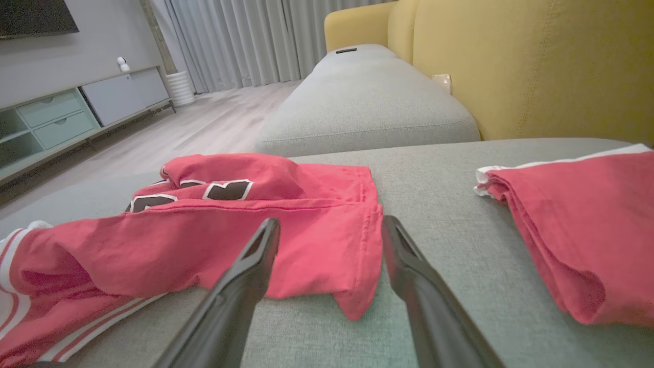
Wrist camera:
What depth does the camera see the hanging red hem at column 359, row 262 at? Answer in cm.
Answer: 16.5
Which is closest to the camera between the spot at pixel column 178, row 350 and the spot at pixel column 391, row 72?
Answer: spot at pixel column 178, row 350
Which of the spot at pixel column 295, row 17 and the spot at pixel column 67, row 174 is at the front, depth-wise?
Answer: spot at pixel column 67, row 174
